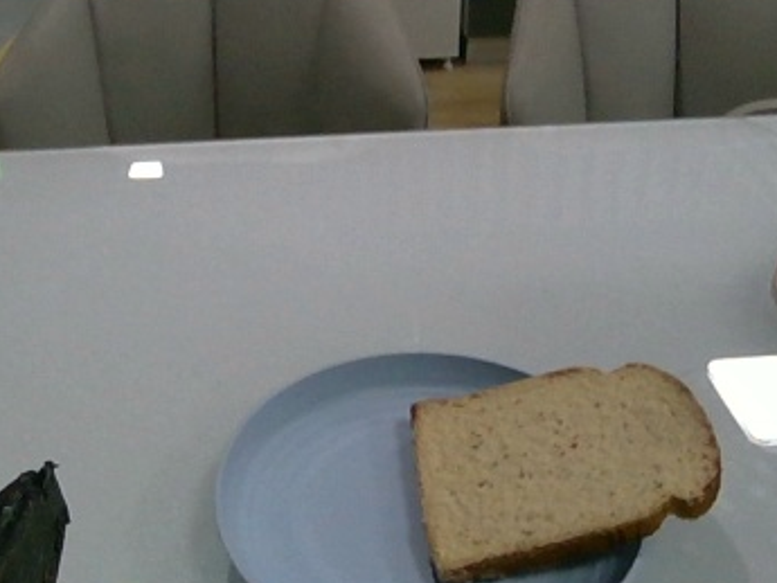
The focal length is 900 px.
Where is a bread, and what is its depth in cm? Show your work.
Location: (548, 469)
Edges: (422, 498), (712, 433)
Size in pixels = √((712 - 422)² + (498 - 433)²) = 297 px
True size ≈ 13.2 cm
Distance from the camera = focal length · true size / size in pixels = 900 · 13.2 / 297 = 40.0 cm
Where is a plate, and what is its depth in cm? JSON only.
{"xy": [316, 496], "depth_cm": 44.2}
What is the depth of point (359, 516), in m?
0.429
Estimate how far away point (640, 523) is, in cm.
37.0
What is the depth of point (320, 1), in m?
0.989
